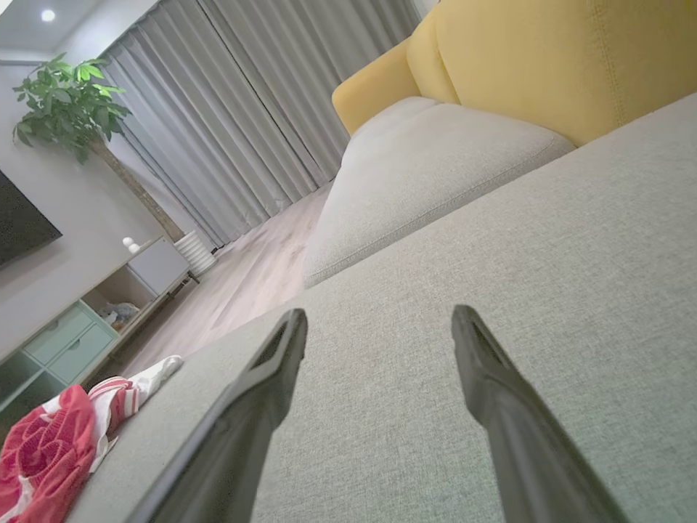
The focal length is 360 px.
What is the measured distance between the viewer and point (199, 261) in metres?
3.506

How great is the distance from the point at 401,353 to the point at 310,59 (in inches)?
148.98

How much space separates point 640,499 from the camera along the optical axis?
0.407ft

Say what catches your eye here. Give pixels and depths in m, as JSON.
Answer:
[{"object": "TV cabinet", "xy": [54, 341], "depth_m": 2.009}]

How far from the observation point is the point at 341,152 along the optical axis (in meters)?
3.801

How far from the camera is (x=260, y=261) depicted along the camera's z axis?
264.1cm

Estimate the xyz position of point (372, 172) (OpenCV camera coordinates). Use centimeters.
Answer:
(6.3, -23.2, 96.2)

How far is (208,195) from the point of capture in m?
4.102

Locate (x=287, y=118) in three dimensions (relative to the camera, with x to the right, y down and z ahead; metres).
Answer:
(-0.594, -1.406, 3.717)

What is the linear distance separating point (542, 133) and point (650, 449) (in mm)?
611

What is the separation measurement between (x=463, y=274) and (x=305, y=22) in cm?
377.2

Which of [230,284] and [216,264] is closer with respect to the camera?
[230,284]

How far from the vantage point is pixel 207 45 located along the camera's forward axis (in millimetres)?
3510

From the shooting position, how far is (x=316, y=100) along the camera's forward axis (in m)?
3.629

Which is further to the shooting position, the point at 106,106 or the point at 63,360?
the point at 106,106

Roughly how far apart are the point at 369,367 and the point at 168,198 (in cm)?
429.3

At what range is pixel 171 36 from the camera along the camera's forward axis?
3.501 m

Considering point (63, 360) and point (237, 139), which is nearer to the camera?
point (63, 360)
